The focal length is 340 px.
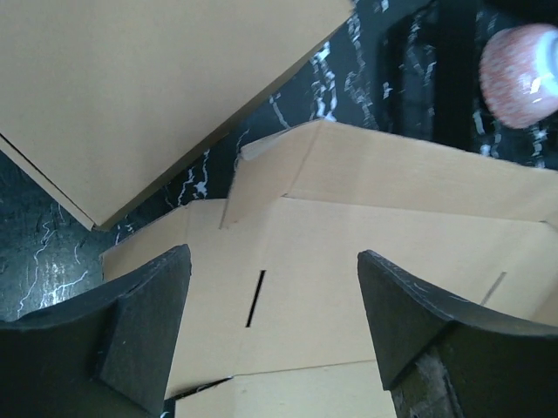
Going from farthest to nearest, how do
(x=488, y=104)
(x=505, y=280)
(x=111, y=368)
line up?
(x=488, y=104), (x=505, y=280), (x=111, y=368)

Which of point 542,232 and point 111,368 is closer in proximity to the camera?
point 111,368

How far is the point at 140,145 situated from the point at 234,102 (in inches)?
2.76

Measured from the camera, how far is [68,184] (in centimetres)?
20.1

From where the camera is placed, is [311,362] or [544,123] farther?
[544,123]

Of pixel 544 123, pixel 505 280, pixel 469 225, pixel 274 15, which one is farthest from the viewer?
pixel 544 123

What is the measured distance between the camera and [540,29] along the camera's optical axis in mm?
355

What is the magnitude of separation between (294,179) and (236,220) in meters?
0.043

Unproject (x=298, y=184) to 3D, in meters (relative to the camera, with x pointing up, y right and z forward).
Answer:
(0.017, 0.011, 0.213)

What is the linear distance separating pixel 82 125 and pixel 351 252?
0.203 meters

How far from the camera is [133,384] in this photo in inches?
3.64

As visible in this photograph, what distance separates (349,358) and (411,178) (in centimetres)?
20.6

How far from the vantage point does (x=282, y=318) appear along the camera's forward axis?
0.280 m

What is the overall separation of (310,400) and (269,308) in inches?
4.98

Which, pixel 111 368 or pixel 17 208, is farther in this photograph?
pixel 17 208

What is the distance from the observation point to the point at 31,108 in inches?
7.61

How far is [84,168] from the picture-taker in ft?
0.669

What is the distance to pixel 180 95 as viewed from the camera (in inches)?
8.84

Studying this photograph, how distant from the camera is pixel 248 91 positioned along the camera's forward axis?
0.795 ft

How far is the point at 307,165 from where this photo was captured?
0.658ft

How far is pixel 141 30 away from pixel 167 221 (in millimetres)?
128

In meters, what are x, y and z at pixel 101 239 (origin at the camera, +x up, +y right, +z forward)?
(-0.022, -0.139, 0.262)

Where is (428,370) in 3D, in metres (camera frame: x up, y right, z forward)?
(-0.039, 0.036, 0.083)
